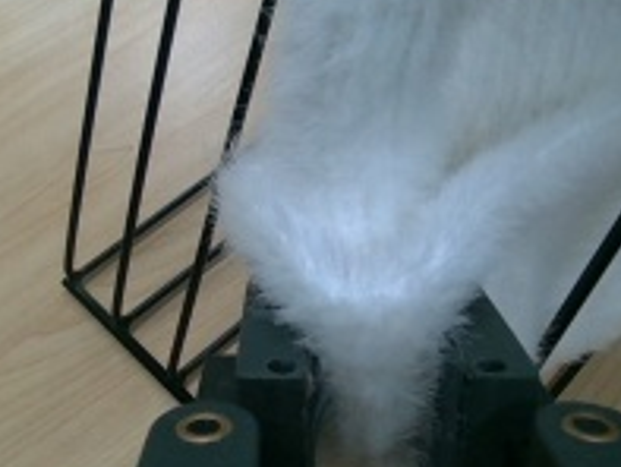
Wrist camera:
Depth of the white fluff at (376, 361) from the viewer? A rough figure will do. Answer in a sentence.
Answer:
The estimated depth of the white fluff at (376, 361) from the camera is 0.08 m.
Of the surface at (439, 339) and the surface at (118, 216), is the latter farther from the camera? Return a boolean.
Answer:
true
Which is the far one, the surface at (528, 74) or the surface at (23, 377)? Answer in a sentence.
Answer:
Depth comparison of the surface at (528, 74) and the surface at (23, 377): the farther is the surface at (23, 377).
